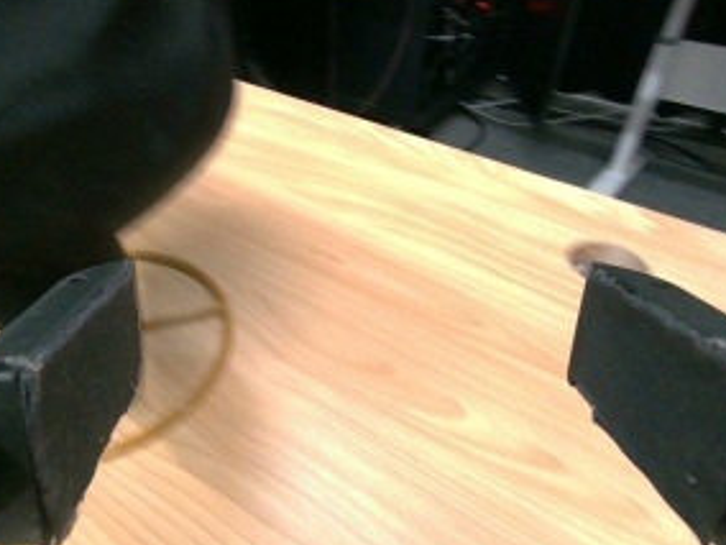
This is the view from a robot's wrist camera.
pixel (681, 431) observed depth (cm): 7.7
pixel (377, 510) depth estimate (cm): 24.2
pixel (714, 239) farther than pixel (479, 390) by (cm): 11.7
